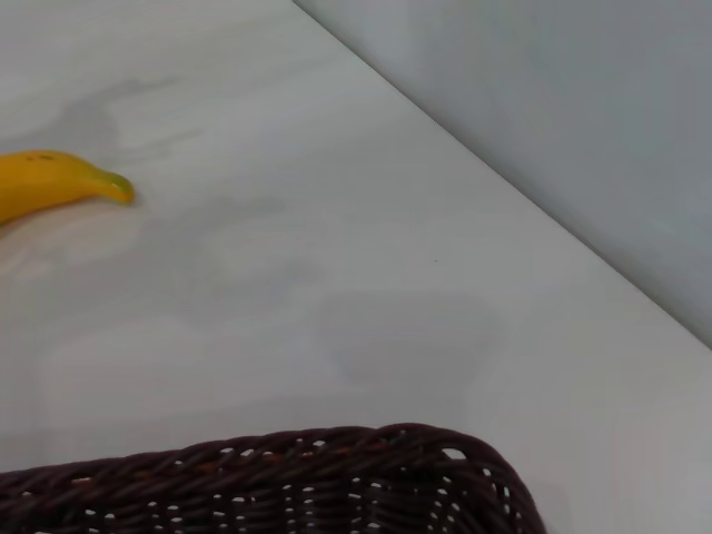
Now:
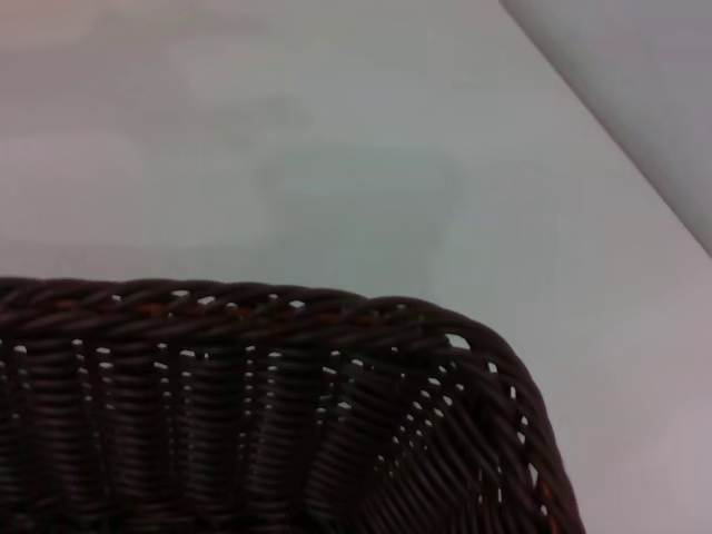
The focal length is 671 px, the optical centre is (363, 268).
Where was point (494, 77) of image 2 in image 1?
[479, 210]
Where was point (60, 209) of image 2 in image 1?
[128, 391]
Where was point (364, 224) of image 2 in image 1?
[383, 358]
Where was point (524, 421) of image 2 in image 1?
[518, 515]
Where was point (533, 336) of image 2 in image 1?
[551, 435]
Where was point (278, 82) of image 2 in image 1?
[295, 250]
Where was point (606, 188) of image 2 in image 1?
[596, 289]
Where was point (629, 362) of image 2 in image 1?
[644, 445]
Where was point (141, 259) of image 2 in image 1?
[199, 422]
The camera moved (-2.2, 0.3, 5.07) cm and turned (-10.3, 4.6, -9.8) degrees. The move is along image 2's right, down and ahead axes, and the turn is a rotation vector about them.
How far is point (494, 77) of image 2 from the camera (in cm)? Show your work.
Same point in image 1: (479, 210)
Lens distortion: small
Corrected for the turn = (479, 210) rotated by (10.3, -4.6, 9.8) degrees = (446, 104)
Disparity in x = 446 − 494 = -48 px
Pixels from centre = 446 − 363 = 83 px
Depth = (focal length × move right − pixels from centre × move ahead) ÷ disparity = (671 × (-2.2) − 83 × 5.07) ÷ (-48) = (-1476.2 − 420.81) ÷ (-48) = -1897.01 ÷ (-48) = 39.5 cm
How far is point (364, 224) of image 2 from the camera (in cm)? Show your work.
Same point in image 1: (383, 358)
Lens distortion: small
Corrected for the turn = (383, 358) rotated by (10.3, -4.6, 9.8) degrees = (324, 235)
Disparity in x = 324 − 364 = -40 px
Pixels from centre = 324 − 363 = -39 px
Depth = (focal length × move right − pixels from centre × move ahead) ÷ disparity = (671 × (-2.2) − (-39) × 5.07) ÷ (-40) = (-1476.2 − (-197.73)) ÷ (-40) = -1278.47 ÷ (-40) = 32.0 cm
